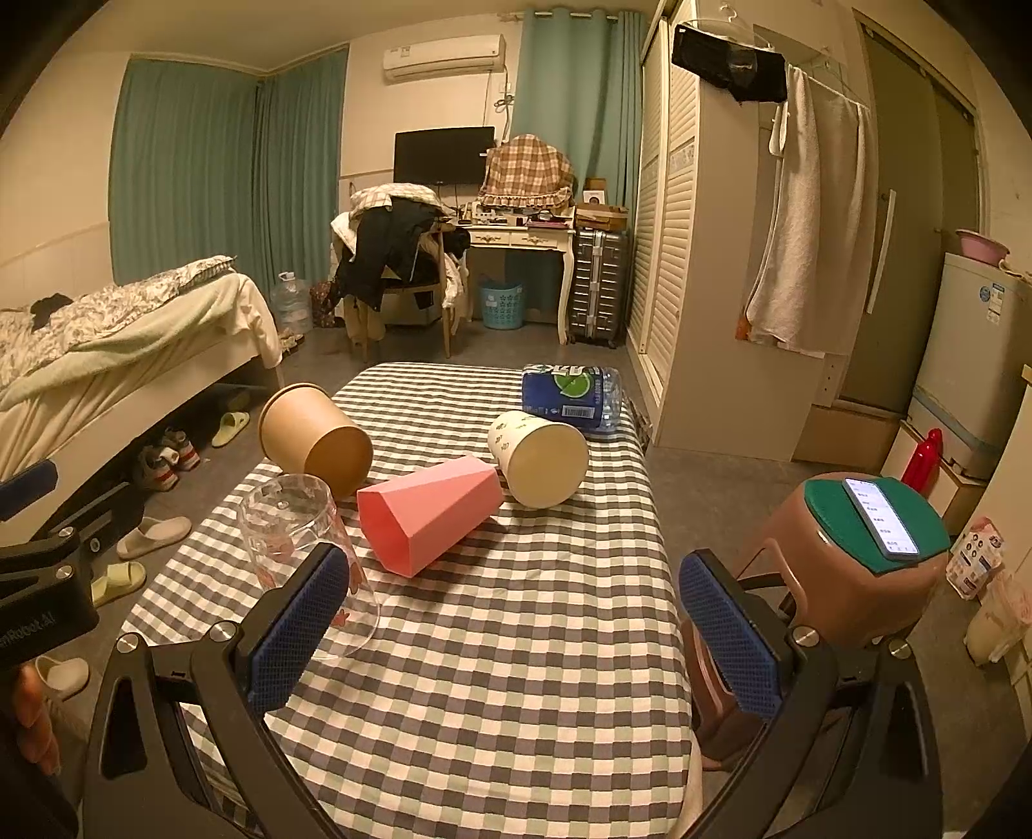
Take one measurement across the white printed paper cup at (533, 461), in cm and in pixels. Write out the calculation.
True size ≈ 6.9 cm
Endpoints: (521, 505), (546, 419)
Size in pixels = √((546 - 521)² + (505 - 419)²) = 90 px
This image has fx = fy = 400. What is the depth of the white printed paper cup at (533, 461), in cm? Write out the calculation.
Distance = focal length × true size / size in pixels = 400 × 6.9 / 90 = 30.7 cm
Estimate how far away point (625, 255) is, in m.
2.067
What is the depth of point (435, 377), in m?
0.555
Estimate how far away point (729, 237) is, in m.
0.973
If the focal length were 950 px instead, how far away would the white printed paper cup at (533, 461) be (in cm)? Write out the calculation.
Distance = focal length × true size / size in pixels = 950 × 6.9 / 90 = 72.8 cm
